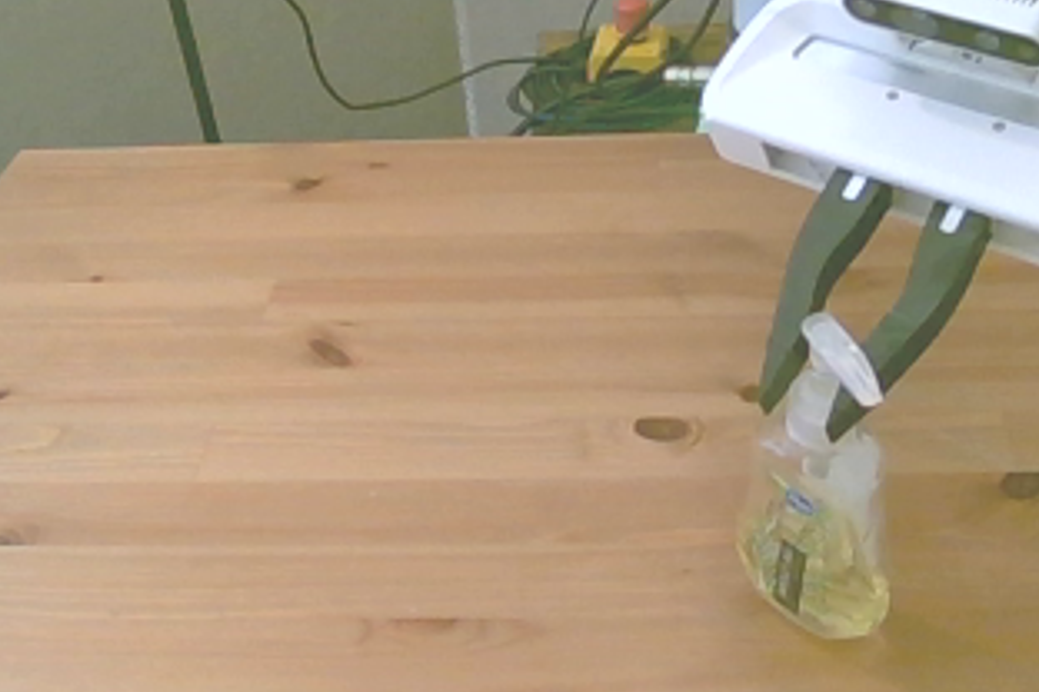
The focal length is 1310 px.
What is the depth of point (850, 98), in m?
0.532
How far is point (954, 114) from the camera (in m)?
0.513
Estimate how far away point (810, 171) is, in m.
0.554
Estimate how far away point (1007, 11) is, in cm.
51.1
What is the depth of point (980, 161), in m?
0.498
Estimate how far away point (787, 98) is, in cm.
54.1
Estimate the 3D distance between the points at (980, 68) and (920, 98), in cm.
2.6
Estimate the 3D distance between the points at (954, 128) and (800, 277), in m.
0.084
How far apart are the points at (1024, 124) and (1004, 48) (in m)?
0.032
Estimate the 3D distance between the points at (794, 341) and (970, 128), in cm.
10.9
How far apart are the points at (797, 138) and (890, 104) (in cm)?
3.9
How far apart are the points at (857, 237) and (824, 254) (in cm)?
1.7
